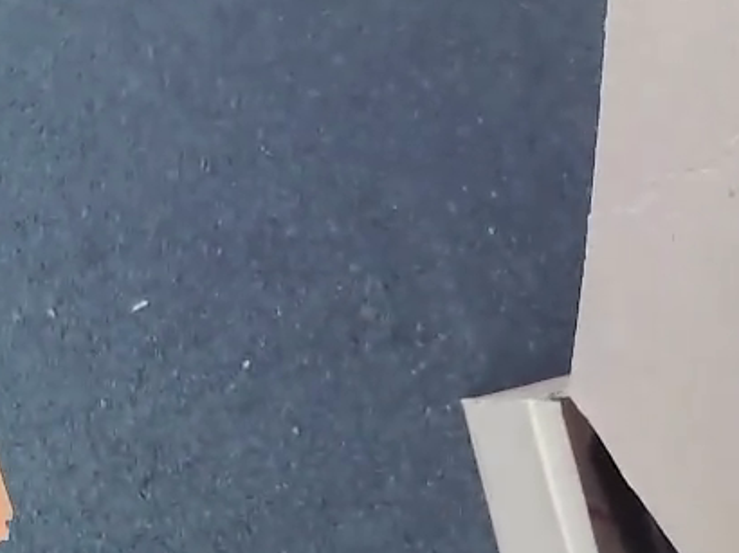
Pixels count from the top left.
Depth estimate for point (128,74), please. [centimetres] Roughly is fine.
27 cm
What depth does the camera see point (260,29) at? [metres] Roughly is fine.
0.28 m
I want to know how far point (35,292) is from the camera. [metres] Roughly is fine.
0.26 m
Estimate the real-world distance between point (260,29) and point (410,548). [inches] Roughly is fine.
6 in
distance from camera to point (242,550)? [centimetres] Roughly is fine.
26 cm
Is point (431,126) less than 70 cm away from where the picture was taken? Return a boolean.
True
